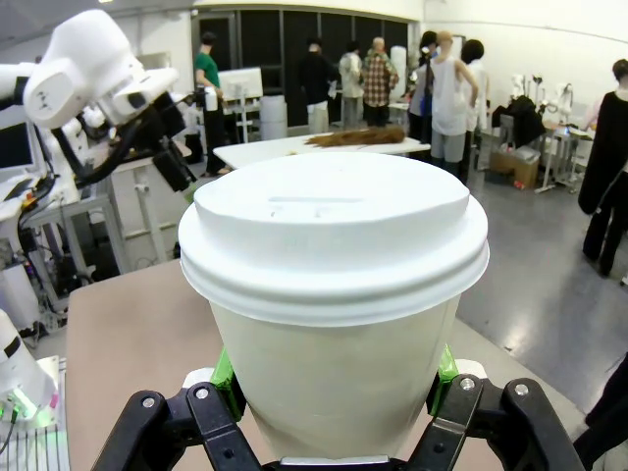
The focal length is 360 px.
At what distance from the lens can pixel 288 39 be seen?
20.130ft

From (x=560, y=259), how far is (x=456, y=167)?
4.240ft

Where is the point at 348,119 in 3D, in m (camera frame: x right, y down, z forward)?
(0.562, -1.971, 5.486)

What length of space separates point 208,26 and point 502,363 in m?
6.736

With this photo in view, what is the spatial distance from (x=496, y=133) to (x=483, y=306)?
3488mm

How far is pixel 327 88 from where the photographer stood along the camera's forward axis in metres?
4.370

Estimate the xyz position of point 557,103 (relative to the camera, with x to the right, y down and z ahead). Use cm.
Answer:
(318.7, -181.6, 365.1)

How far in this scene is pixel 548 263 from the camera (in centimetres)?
248.3

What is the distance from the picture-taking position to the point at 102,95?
0.397m

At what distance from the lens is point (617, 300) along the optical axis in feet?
6.480

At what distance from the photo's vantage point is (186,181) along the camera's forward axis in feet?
1.584

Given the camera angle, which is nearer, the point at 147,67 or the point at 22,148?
the point at 22,148

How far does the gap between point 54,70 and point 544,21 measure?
6.502m

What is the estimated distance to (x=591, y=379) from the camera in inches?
56.94

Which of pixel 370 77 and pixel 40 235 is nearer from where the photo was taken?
pixel 40 235

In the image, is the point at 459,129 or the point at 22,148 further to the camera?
the point at 459,129

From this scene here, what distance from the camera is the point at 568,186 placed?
13.238 ft

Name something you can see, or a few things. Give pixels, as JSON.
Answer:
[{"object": "cup", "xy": [333, 294]}]
